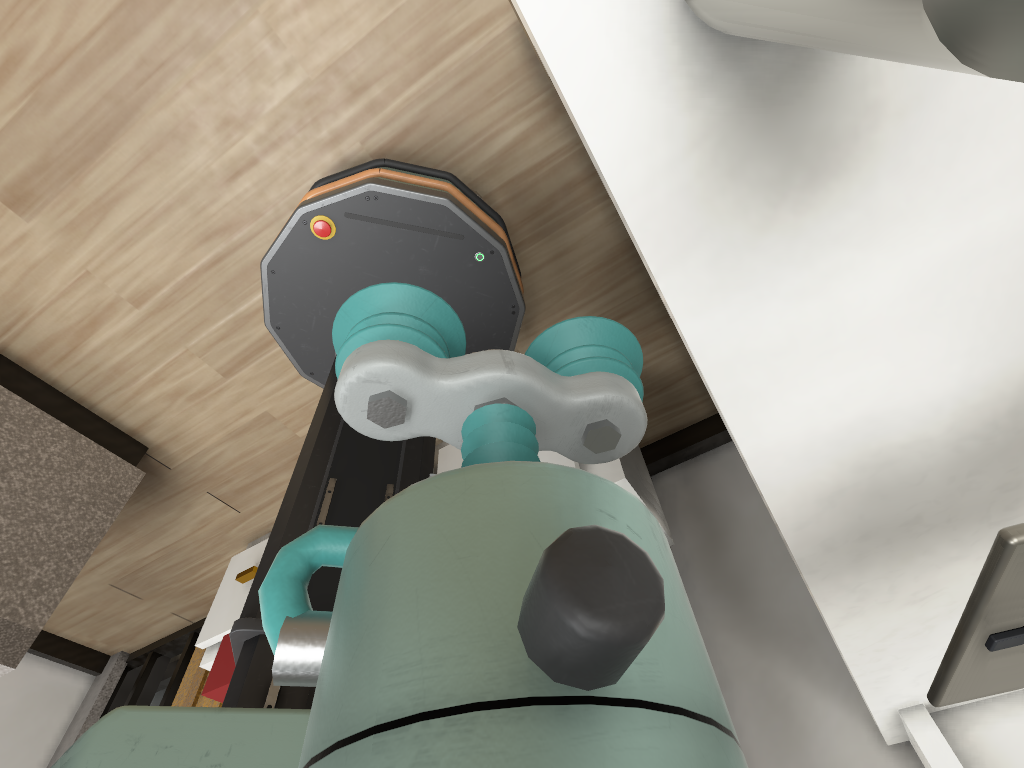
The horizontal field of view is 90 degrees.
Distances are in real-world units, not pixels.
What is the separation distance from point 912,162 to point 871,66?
6.9 centimetres

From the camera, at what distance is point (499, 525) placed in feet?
0.198

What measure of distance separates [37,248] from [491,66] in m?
1.156

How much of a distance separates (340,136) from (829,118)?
107.4 cm

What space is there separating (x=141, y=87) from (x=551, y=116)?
0.845 meters

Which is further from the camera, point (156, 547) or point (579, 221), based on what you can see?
point (156, 547)

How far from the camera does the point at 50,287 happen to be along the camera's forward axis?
4.245ft

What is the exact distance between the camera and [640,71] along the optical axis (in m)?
0.274

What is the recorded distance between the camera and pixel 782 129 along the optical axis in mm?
296

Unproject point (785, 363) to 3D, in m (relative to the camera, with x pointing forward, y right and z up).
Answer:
(0.401, 0.213, 0.016)

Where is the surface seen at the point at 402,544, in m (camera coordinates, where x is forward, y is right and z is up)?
(0.063, -0.013, -0.020)

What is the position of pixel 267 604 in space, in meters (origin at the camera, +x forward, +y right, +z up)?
(0.070, -0.033, -0.030)

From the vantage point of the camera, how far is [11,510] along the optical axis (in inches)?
48.02

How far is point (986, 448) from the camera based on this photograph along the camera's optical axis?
47.8 centimetres

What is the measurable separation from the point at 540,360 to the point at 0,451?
169.3cm

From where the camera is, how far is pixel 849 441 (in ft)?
1.510

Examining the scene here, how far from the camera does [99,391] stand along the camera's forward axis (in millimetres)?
1495

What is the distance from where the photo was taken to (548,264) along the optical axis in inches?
52.79

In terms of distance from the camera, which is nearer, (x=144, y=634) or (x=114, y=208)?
(x=114, y=208)

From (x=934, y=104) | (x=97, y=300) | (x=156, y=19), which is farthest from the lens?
(x=97, y=300)

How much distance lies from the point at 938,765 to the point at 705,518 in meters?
0.764

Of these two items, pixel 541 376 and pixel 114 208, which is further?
pixel 114 208

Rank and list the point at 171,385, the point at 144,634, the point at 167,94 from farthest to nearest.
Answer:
1. the point at 144,634
2. the point at 171,385
3. the point at 167,94
